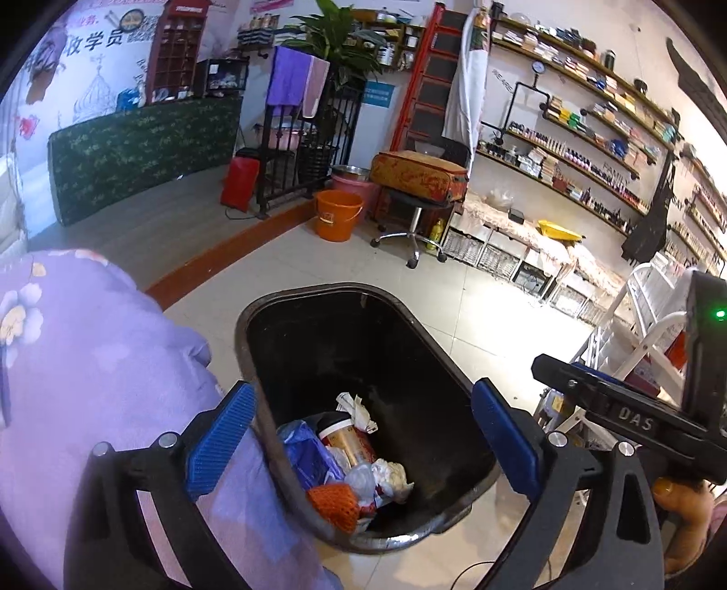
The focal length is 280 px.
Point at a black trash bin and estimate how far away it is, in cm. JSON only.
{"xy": [364, 345], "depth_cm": 40.8}
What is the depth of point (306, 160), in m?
1.77
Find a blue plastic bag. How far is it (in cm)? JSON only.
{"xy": [305, 454], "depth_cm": 38.3}
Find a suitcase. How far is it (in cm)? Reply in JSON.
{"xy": [418, 177], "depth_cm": 136.3}
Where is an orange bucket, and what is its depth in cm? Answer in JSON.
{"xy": [339, 216], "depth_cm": 159.8}
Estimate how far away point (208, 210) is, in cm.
146.1
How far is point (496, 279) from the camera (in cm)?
180.3
